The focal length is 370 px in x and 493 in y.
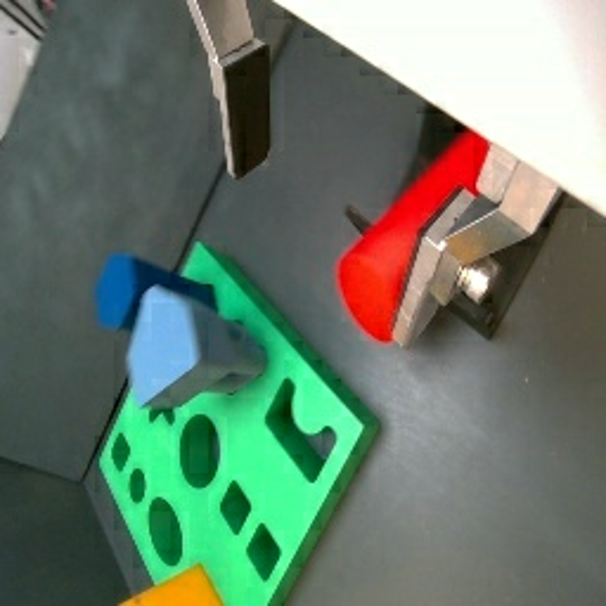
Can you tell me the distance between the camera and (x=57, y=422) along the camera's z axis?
481mm

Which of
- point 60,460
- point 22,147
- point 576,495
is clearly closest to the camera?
point 576,495

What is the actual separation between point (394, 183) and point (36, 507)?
0.51 metres

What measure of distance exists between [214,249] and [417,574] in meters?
0.30

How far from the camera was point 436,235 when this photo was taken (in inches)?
4.24

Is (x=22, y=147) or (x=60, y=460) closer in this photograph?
(x=22, y=147)

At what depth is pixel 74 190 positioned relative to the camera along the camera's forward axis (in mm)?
423

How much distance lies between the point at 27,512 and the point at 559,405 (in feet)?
1.86

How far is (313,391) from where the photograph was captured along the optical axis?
1.019ft

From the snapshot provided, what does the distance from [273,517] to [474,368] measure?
0.626ft

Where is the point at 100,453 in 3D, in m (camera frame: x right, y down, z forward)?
(-0.265, 0.151, 0.500)

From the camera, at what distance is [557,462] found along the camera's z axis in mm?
265

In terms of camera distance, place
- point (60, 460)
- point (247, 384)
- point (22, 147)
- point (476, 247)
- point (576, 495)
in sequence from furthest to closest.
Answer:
point (60, 460), point (22, 147), point (247, 384), point (576, 495), point (476, 247)

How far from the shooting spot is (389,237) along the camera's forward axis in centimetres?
22.1

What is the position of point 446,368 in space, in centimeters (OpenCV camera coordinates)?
(12.6, 3.9, 31.0)

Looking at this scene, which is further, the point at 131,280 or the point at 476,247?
the point at 131,280

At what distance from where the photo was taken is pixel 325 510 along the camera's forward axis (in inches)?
12.33

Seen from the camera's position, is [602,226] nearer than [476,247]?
No

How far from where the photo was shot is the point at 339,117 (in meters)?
0.39

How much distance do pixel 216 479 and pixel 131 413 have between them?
0.13m

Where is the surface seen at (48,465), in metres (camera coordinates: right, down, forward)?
(-0.329, 0.160, 0.488)

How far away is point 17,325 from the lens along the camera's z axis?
44.2 centimetres

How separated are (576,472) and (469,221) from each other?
0.24 metres
